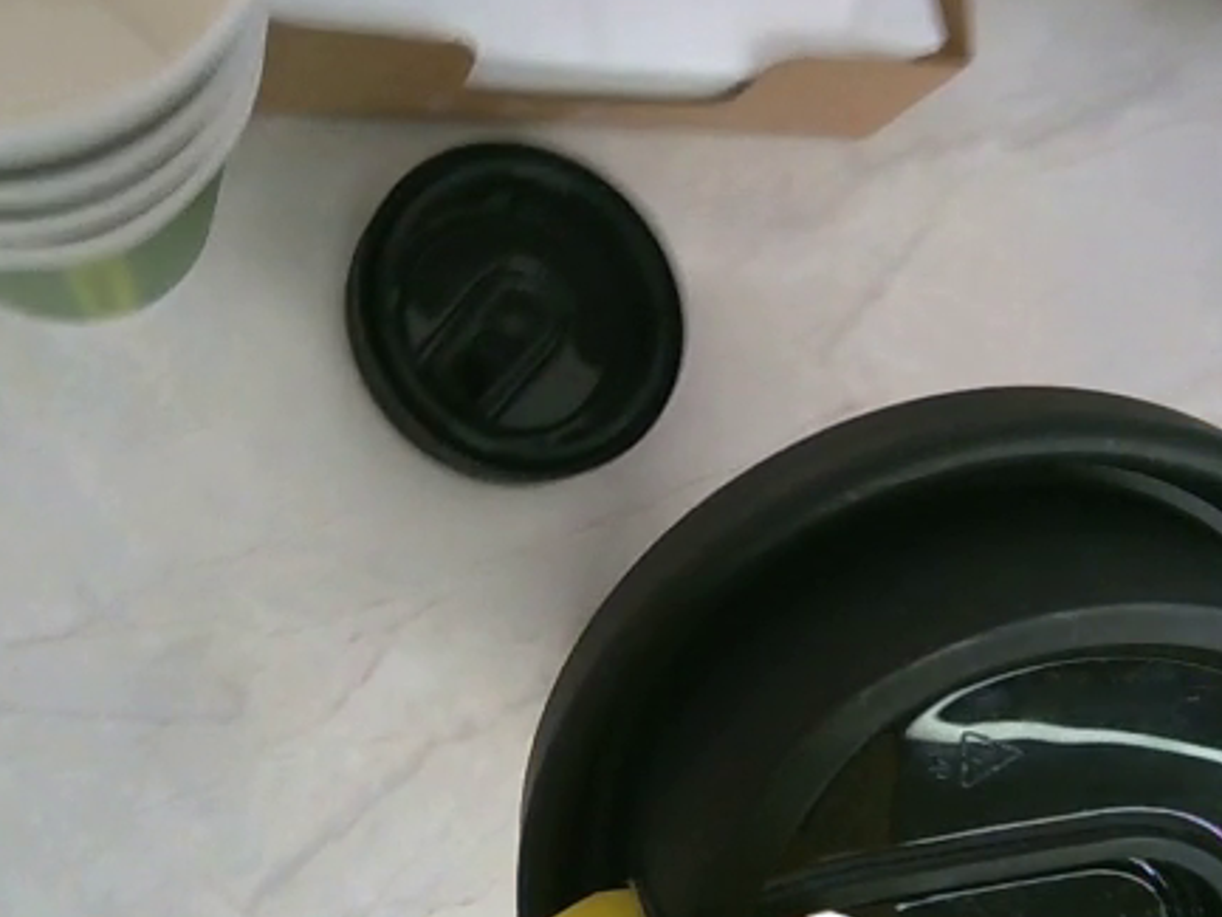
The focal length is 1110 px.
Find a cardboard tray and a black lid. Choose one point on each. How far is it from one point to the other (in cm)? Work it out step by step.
Cardboard tray: at (323, 71), depth ≈ 27.6 cm
Black lid: at (517, 306), depth ≈ 30.5 cm
Offset in the image plane ≈ 6.9 cm
Depth offset = 30.5 - 27.6 = 2.9 cm
Total distance = √(offset in the image plane² + depth offset²) = √(6.9² + 2.9²) = 7.5 cm
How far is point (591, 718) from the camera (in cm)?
9.1
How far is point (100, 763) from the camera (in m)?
0.279
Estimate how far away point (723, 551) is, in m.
0.087
